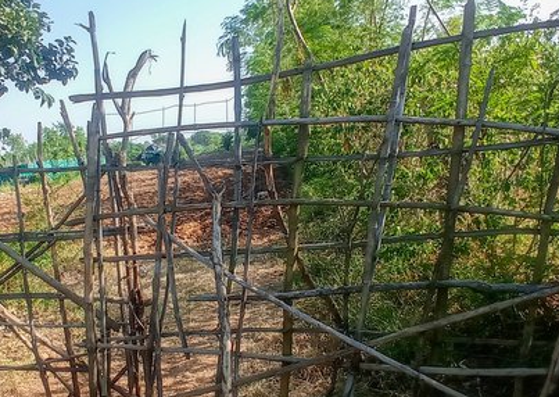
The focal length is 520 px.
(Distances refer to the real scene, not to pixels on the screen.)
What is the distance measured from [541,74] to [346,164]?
205 centimetres

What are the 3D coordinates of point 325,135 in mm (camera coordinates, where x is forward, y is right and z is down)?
(6547, 525, -780)

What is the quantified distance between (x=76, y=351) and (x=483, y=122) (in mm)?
3283

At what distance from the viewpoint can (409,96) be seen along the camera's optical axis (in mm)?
5324

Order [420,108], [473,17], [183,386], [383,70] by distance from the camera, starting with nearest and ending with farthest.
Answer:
1. [473,17]
2. [183,386]
3. [420,108]
4. [383,70]

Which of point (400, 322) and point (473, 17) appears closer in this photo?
point (473, 17)

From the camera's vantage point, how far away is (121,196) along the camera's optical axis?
12.0 feet

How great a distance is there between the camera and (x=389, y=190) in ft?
9.90

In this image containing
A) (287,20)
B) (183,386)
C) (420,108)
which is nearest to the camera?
(183,386)

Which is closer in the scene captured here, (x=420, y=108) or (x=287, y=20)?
(x=420, y=108)

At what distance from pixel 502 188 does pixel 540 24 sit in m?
1.15

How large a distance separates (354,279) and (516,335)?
1649 millimetres

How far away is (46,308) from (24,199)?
144 inches

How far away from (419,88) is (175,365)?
3559mm

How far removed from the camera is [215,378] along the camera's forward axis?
13.1 feet

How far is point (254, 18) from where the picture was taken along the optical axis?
43.3ft

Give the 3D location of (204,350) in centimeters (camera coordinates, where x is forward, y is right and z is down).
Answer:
(318, -47, 93)

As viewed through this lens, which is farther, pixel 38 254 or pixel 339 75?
pixel 339 75

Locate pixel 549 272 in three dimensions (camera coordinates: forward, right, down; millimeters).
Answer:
(3835, 1804, 501)

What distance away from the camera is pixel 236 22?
14202 mm

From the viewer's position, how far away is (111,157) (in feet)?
11.2

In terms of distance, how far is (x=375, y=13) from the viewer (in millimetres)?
11860

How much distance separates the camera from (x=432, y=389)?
3.32 metres
